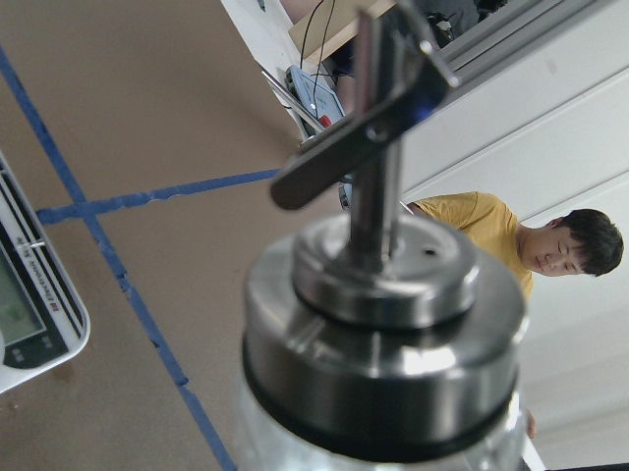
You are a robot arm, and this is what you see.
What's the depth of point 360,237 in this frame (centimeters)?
Approximately 15.0 cm

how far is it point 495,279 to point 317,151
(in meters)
Approximately 0.080 m

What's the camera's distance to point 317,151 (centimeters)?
Approximately 13.8 cm

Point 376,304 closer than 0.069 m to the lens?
Nope

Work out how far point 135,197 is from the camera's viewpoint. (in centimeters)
Approximately 33.5 cm

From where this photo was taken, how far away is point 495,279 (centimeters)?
Approximately 16.3 cm

